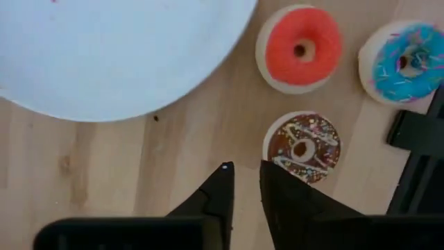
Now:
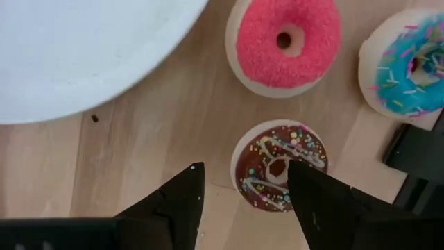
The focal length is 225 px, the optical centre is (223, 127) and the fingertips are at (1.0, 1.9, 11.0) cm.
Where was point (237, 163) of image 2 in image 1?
[269, 145]
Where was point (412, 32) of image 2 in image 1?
[396, 38]
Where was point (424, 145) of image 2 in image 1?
[422, 127]
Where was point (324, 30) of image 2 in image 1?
[329, 41]
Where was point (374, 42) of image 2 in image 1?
[369, 48]
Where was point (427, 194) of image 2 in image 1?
[430, 168]
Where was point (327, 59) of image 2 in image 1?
[333, 62]
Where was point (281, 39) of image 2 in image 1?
[297, 50]
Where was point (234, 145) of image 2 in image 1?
[264, 133]
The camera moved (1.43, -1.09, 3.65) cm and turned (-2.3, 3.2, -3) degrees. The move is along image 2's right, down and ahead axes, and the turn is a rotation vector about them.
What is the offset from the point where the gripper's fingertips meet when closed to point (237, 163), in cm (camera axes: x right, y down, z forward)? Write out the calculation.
Match in image 1: (269, 145)
Lens distortion: small
With the camera's turn undone = (269, 145) rotated by (2.3, -3.2, 3) degrees = (255, 138)
Shift in y = 138 - 163 = -25 px
Pixels from centre = 138 - 127 = 11 px
Depth = (focal length × move down - pixels from centre × move ahead) / shift = (225 × (-1.09) - 11 × 3.65) / (-25) = (-245.25 - 40.15) / (-25) = -285.4 / (-25) = 11.4 cm
Right of the camera = (x - centre x) × depth / focal length = (237 - 223) × 11.4 / 225 = 0.7 cm
Down from the camera = (y - centre y) × depth / focal length = (163 - 127) × 11.4 / 225 = 1.8 cm
From the fingertips = (right, down, depth) - fingertips = (0.7, 1.8, 11.4) - (1.0, 1.9, 11.0) = (-0.3, -0.1, 0.4) cm
Between the fingers? yes
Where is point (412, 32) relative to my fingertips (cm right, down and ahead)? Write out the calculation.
Match in image 1: (396, 38)
Lens distortion: small
With the camera's turn undone = (396, 38) rotated by (2.3, -3.2, 3) degrees = (384, 40)
Shift in x = 384 - 412 = -28 px
Pixels from centre = 384 - 223 = 161 px
Depth = (focal length × move right - pixels from centre × move ahead) / shift = (225 × 1.43 - 161 × 3.65) / (-28) = (321.75 - 587.65) / (-28) = -265.9 / (-28) = 9.5 cm
Right of the camera = (x - centre x) × depth / focal length = (412 - 223) × 9.5 / 225 = 8.0 cm
Down from the camera = (y - centre y) × depth / focal length = (32 - 127) × 9.5 / 225 = -4.0 cm
From the fingertips = (right, down, depth) - fingertips = (8.0, -4.0, 9.5) - (1.0, 1.9, 11.0) = (7.0, -5.9, -1.5) cm
Between the fingers? no
